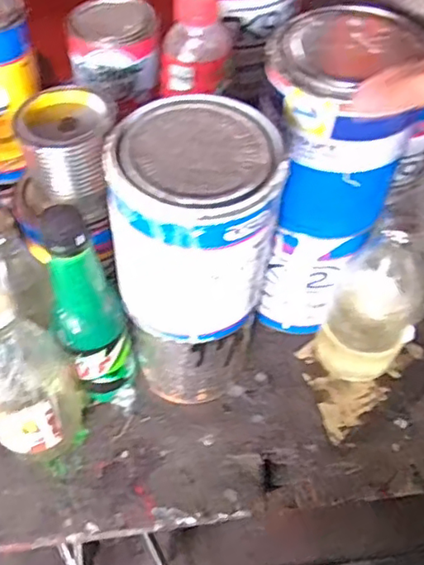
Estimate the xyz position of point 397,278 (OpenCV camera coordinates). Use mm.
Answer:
(144, -3, 470)

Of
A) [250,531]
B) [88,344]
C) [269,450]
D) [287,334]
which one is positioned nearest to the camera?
[88,344]

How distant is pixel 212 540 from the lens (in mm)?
973

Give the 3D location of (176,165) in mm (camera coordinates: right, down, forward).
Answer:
(-20, -65, 332)

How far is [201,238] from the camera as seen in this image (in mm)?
325

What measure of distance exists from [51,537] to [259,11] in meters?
0.44

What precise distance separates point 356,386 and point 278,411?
0.07 m

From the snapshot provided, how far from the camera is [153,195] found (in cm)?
31.7

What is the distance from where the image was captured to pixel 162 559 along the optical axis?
36.63 inches

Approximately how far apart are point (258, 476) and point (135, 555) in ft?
2.03

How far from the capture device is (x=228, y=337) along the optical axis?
1.447 ft

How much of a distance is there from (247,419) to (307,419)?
0.05 m

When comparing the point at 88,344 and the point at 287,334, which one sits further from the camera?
the point at 287,334

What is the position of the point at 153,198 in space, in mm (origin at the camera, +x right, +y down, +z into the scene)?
(-32, -45, 317)

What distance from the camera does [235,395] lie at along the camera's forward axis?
511 mm

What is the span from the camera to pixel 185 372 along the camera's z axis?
45.9 centimetres

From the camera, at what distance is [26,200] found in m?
0.47

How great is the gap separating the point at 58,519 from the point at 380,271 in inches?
12.47

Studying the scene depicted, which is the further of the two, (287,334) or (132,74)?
(287,334)

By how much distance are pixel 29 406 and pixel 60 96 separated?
0.23 m

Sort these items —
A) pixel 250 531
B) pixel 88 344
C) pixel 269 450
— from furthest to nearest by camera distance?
1. pixel 250 531
2. pixel 269 450
3. pixel 88 344

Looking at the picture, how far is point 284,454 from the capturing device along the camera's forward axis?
1.583 feet

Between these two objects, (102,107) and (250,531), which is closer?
(102,107)
